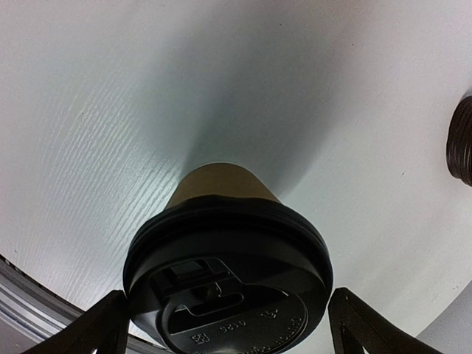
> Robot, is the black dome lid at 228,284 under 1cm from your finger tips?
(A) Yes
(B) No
B
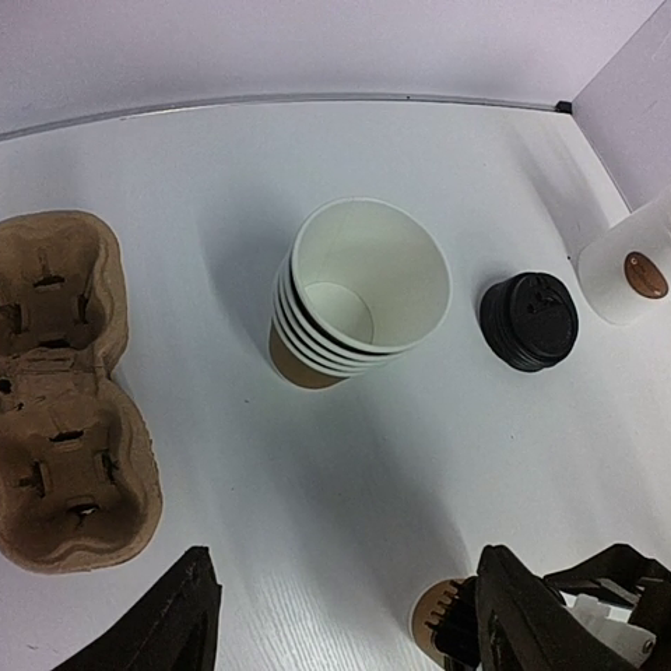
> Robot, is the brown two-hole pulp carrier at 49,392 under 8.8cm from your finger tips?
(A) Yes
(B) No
B
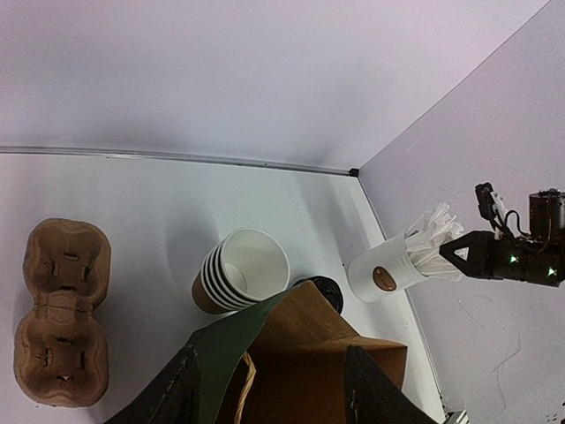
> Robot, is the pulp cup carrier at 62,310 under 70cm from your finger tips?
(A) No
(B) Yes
B
